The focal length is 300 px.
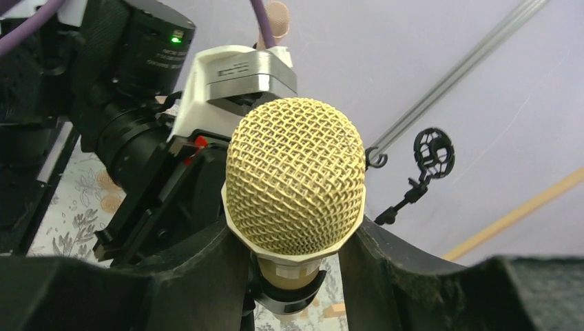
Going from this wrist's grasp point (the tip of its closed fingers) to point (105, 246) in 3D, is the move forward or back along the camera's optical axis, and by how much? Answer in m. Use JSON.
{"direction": "forward", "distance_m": 0.023}

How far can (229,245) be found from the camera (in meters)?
0.10

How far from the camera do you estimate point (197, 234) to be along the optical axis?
0.10 meters

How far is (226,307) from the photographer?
0.09 m

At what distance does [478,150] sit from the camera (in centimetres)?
70.0

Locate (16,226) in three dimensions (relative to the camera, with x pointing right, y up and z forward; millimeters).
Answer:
(-279, -58, 295)

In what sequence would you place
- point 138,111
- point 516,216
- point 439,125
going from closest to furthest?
point 138,111 → point 516,216 → point 439,125

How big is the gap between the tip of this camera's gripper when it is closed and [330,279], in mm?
453

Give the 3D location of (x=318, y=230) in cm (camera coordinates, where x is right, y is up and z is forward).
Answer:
(0.7, -1.8, 8.8)

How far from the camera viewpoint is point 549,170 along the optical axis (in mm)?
583

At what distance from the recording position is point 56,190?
0.35 metres

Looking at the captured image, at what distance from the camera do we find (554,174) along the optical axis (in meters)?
0.58

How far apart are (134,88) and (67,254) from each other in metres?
0.23

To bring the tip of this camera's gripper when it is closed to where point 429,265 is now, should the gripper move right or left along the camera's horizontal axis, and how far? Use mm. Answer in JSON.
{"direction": "right", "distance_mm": 31}

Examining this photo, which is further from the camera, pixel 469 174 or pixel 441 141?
pixel 469 174

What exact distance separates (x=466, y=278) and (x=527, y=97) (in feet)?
2.64

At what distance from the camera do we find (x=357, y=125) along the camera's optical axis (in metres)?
0.85

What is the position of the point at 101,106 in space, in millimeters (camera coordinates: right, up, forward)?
(-133, 43, 203)

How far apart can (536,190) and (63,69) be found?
759mm

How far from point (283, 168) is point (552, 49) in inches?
32.97

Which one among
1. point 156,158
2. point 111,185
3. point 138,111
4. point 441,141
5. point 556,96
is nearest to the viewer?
point 156,158

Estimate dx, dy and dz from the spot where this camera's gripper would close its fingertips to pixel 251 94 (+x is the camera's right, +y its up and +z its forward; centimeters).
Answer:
(-2.2, 5.6, 0.3)

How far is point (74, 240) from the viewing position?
0.32 meters

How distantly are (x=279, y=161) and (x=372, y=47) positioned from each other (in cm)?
69.7

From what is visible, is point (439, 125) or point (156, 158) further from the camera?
point (439, 125)

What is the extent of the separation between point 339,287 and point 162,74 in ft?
1.59

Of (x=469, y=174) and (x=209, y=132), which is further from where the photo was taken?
(x=469, y=174)
